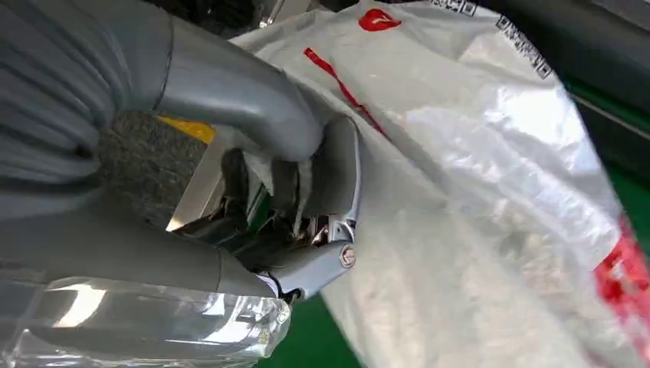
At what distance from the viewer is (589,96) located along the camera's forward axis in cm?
15.3

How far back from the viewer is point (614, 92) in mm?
148

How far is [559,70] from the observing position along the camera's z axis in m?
0.15

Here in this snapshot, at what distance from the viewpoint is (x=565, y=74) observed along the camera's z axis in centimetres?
15.1

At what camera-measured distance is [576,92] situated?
0.15m
